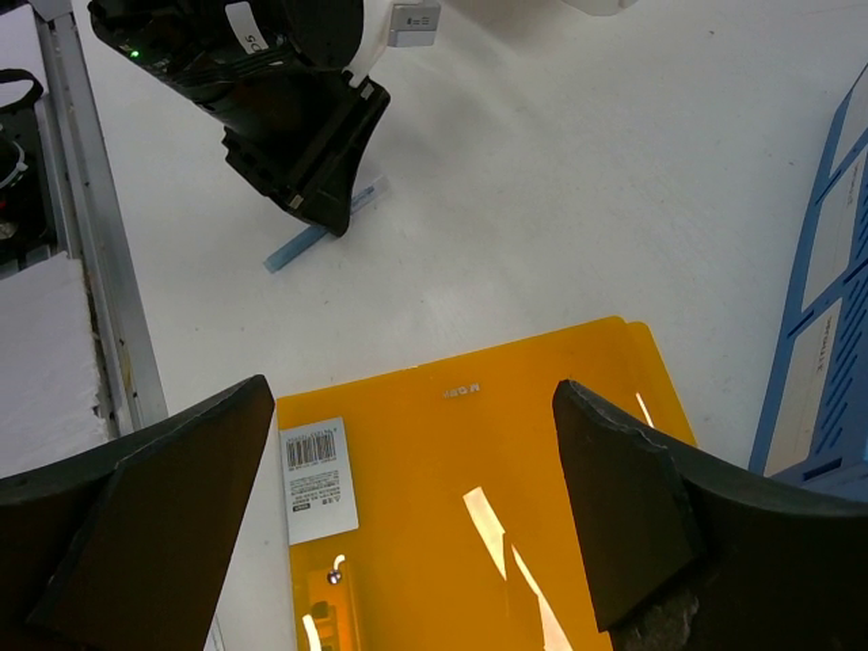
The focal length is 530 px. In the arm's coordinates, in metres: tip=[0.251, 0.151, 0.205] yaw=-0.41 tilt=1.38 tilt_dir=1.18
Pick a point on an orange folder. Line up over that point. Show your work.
Orange folder: pixel (459, 559)
Where the gripper would land: (463, 509)
Error right in the image: about -0.003 m
Error up in the image: about -0.028 m
Image right, in the arm's axes = (cos(yaw), sin(yaw)) = (cos(-0.41), sin(-0.41)) = (0.917, -0.399)
Image up, in the arm's axes = (-sin(yaw), cos(yaw)) = (0.399, 0.917)
Move = error right * image right + error up * image up = -0.003 * (0.917, -0.399) + (-0.028) * (0.399, 0.917) = (-0.014, -0.024) m
Goal = tip + move = (0.251, 0.151) + (-0.014, -0.024) = (0.237, 0.127) m
Length of the move = sqrt((-0.014)^2 + (-0.024)^2) = 0.028 m
Lined up to begin with (within 0.02 m)? 0.028 >= 0.02, so no
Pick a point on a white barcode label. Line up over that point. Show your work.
White barcode label: pixel (318, 480)
Where the gripper would land: (463, 509)
Error right in the image: about -0.088 m
Error up in the image: about 0.017 m
Image right, in the arm's axes = (cos(yaw), sin(yaw)) = (cos(-0.41), sin(-0.41)) = (0.917, -0.399)
Image up, in the arm's axes = (-sin(yaw), cos(yaw)) = (0.399, 0.917)
Move = error right * image right + error up * image up = -0.088 * (0.917, -0.399) + 0.017 * (0.399, 0.917) = (-0.074, 0.051) m
Goal = tip + move = (0.251, 0.151) + (-0.074, 0.051) = (0.177, 0.202) m
Length of the move = sqrt((-0.074)^2 + 0.051^2) = 0.090 m
Lined up to begin with (within 0.02 m)? 0.090 >= 0.02, so no
